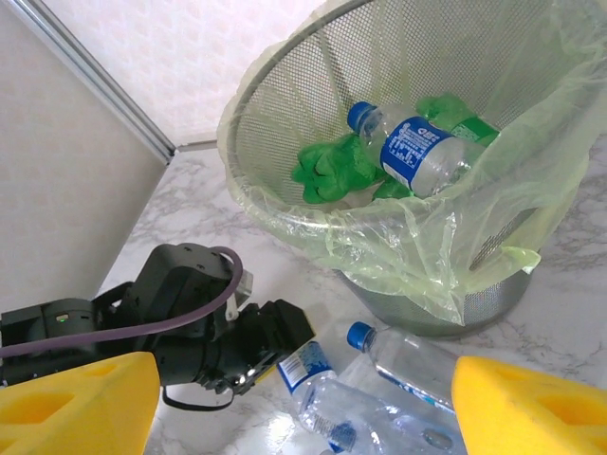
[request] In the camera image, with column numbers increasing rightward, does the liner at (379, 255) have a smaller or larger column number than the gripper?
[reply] larger
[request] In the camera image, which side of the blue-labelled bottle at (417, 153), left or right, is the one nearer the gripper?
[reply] left
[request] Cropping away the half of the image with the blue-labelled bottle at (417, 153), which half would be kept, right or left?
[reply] left
